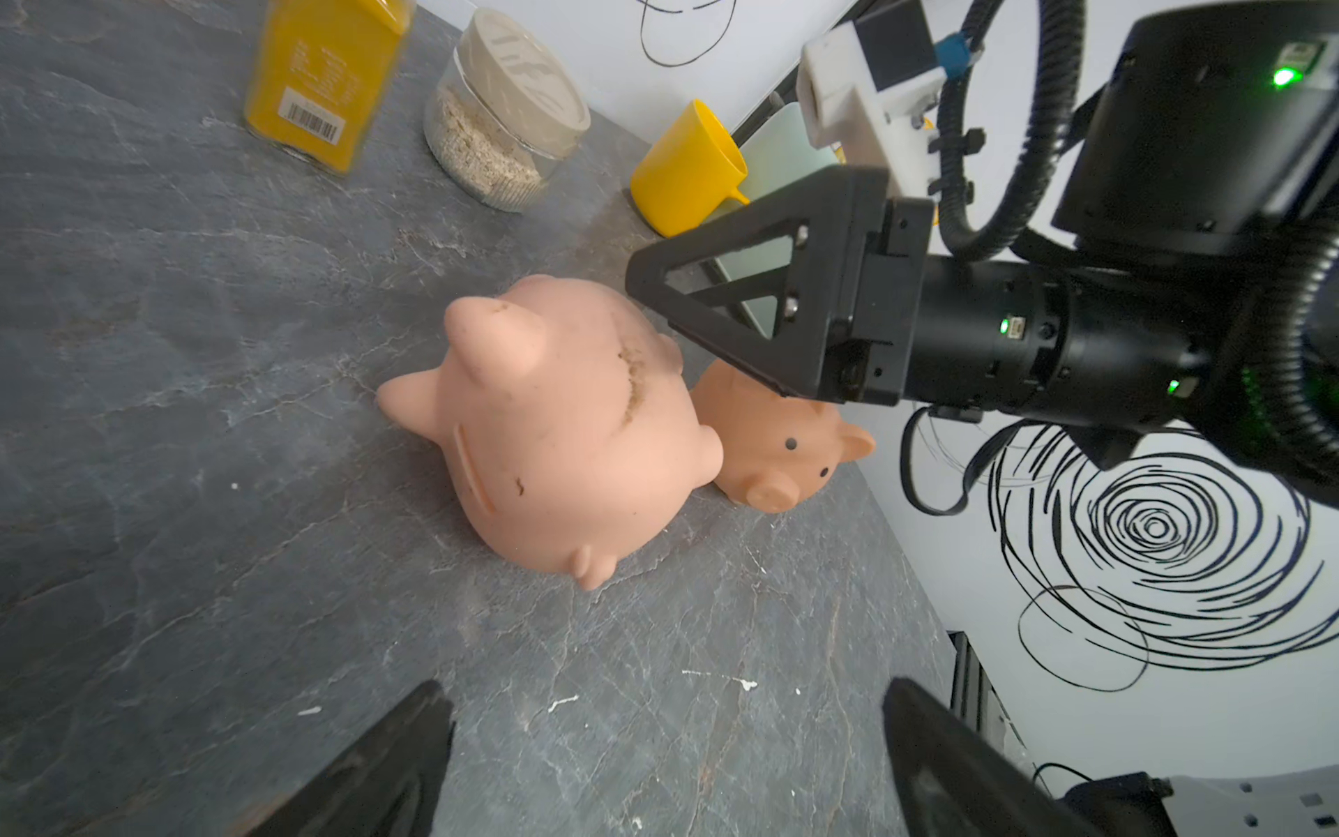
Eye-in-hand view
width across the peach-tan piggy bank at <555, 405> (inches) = 3.9
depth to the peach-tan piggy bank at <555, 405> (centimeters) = 15.1
